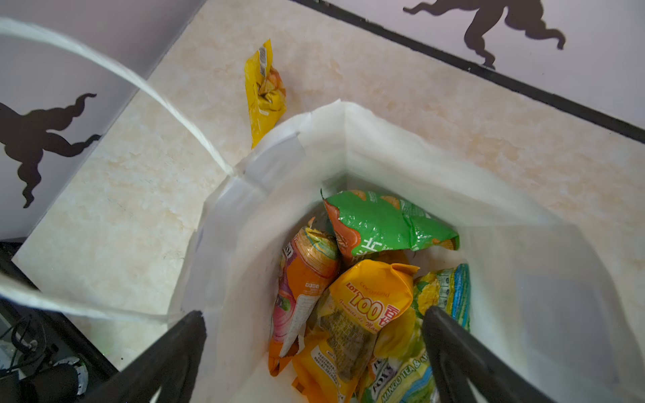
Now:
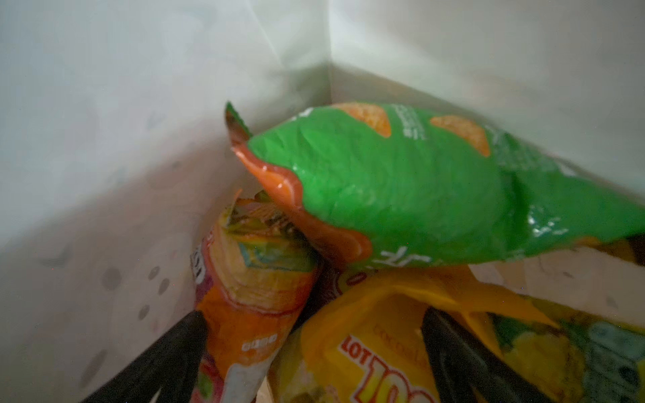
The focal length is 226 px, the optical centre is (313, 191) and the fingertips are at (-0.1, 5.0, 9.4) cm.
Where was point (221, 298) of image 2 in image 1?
[300, 260]
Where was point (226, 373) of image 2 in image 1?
[297, 298]
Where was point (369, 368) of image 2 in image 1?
[356, 294]
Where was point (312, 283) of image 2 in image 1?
[335, 267]
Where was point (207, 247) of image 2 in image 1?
[294, 242]
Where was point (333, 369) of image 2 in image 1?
[342, 293]
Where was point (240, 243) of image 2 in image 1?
[311, 238]
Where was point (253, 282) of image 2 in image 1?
[313, 255]
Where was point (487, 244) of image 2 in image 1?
[402, 241]
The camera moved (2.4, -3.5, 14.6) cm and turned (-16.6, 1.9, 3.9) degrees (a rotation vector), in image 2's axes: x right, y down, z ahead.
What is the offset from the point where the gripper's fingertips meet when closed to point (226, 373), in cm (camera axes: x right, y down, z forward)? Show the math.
In image 1: (297, 298)
Lens distortion: small
Corrected for the turn = (297, 298) rotated by (16.6, -1.9, -3.9) degrees = (296, 227)
Disparity in y = 227 - 373 = -146 px
Pixels from centre = 227 - 191 = 36 px
Depth = (focal length × move down - pixels from centre × move ahead) / disparity = (226 × (-3.5) - 36 × 14.6) / (-146) = (-791 - 525.6) / (-146) = -1316.6 / (-146) = 9.0 cm
Right of the camera ≈ -3.5 cm
Down from the camera ≈ 6.8 cm
Offset = (right, down, depth) - fingertips = (-3.5, 6.8, 9.0) - (-0.1, 5.0, 9.4) = (-3.4, 1.8, -0.4) cm
Is that point where the fingertips would close? maybe
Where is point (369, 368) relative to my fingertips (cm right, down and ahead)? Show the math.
In image 1: (356, 294)
Lens distortion: small
Corrected for the turn = (356, 294) rotated by (16.6, -1.9, -3.9) degrees = (349, 219)
Disparity in y = 219 - 368 = -149 px
Pixels from centre = 219 - 191 = 28 px
Depth = (focal length × move down - pixels from centre × move ahead) / disparity = (226 × (-3.5) - 28 × 14.6) / (-149) = (-791 - 408.8) / (-149) = -1199.8 / (-149) = 8.1 cm
Right of the camera ≈ 2.0 cm
Down from the camera ≈ 5.9 cm
Offset = (right, down, depth) - fingertips = (2.0, 5.9, 8.1) - (-0.1, 5.0, 9.4) = (2.1, 0.9, -1.3) cm
Is that point where the fingertips would close? maybe
